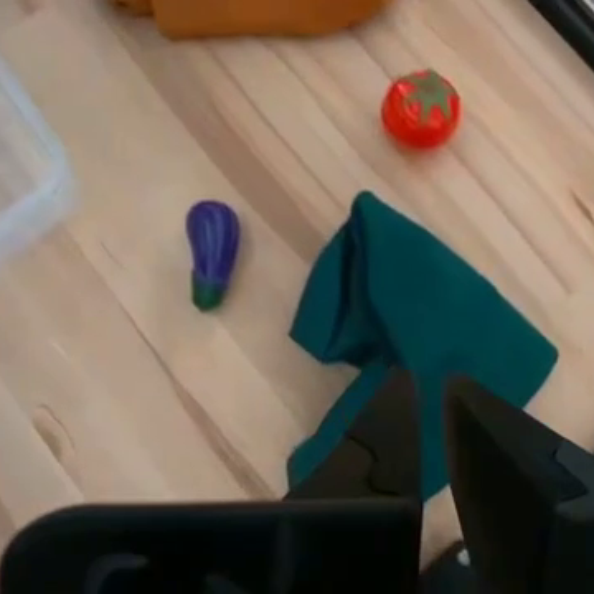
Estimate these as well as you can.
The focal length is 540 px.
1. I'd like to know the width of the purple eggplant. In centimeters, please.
3.0 centimeters
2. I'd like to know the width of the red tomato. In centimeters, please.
5.3 centimeters
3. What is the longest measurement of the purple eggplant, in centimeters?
7.1 centimeters
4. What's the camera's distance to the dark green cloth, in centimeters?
32.0 centimeters
